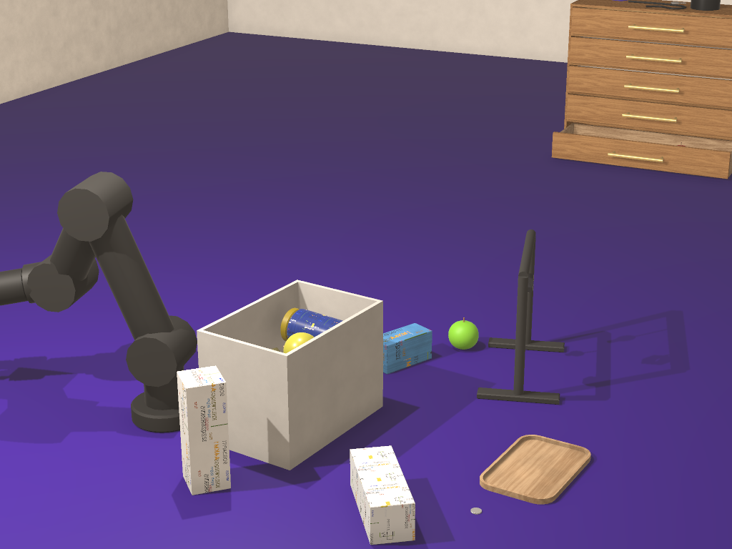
the tray at (535,469)-pixel (387,372) closer to camera - the tray at (535,469)
the box at (204,429) camera distance - 2.20 m
depth at pixel (322,414) - 2.37 m
the box at (204,429) ↔ the tray at (535,469) distance - 0.58 m
distance between pixel (387,372) and pixel (384,421) - 0.21 m
larger camera distance pixel (310,393) or pixel (25,328) - pixel (25,328)
pixel (156,329) distance to camera - 2.41 m
